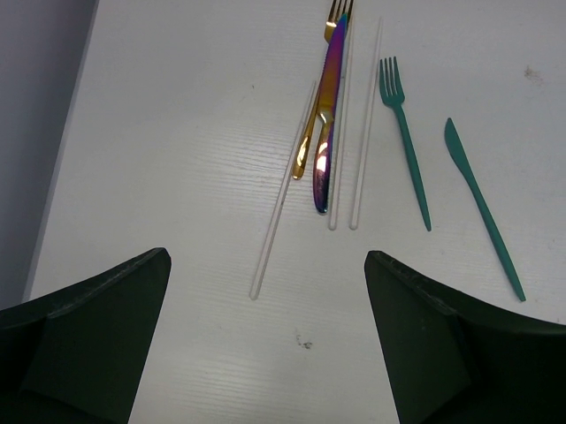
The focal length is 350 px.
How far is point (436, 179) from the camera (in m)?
0.339
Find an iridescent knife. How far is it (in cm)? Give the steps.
Location: (332, 65)
Endpoints: (317, 209), (336, 26)
Size in the image = √((336 − 317)² + (209 − 26)²) = 184 px
True size ≈ 19.6 cm
Depth = focal length × true size ÷ size in the image = 350 × 19.6 ÷ 184 = 37.3 cm
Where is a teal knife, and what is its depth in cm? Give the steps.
Location: (451, 136)
Endpoints: (445, 124), (520, 299)
Size in the image = √((520 − 445)² + (299 − 124)²) = 190 px
True size ≈ 18.1 cm
Depth = focal length × true size ÷ size in the image = 350 × 18.1 ÷ 190 = 33.3 cm
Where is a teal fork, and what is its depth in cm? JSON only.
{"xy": [392, 93], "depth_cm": 35.2}
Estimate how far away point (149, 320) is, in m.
0.128
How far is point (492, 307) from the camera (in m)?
0.085
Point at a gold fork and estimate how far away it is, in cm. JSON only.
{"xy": [302, 158], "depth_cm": 34.8}
